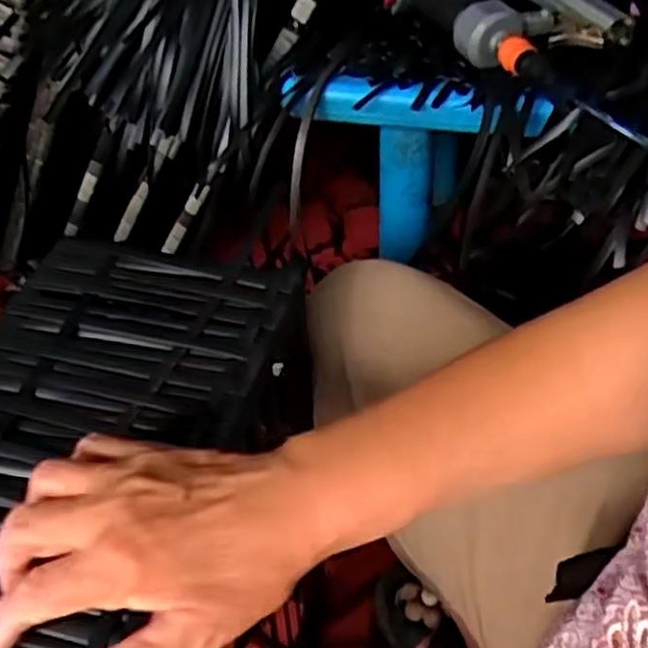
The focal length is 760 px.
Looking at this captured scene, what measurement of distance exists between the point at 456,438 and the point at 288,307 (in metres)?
0.174

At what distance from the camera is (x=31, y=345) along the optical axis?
1.571ft

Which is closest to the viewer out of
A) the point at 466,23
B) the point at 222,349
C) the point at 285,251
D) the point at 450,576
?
the point at 222,349

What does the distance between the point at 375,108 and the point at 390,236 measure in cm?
19.9

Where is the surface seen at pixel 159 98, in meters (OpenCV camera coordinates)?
(-0.167, -0.229, 0.755)

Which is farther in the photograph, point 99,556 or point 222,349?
point 222,349

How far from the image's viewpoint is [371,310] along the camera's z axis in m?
0.564

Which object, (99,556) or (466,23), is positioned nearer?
(99,556)

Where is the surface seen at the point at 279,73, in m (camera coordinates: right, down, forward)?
(-0.044, -0.245, 0.732)

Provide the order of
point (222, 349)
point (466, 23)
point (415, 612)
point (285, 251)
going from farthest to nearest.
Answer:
1. point (285, 251)
2. point (415, 612)
3. point (466, 23)
4. point (222, 349)

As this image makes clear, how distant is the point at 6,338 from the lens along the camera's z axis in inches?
18.95

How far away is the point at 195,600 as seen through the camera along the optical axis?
1.032 ft

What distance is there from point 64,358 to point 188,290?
0.301 ft

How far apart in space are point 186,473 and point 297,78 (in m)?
0.474

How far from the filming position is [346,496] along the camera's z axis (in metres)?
0.340

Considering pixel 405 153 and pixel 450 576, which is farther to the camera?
pixel 405 153

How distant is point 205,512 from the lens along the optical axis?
33.0 centimetres

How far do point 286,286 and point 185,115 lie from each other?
0.932ft

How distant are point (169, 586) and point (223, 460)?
64mm

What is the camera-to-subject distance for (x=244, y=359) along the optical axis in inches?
18.17

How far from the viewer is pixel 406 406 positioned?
364mm

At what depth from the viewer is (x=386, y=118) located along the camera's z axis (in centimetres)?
71.4

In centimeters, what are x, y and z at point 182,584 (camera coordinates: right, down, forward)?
(-5.9, 10.7, 31.6)
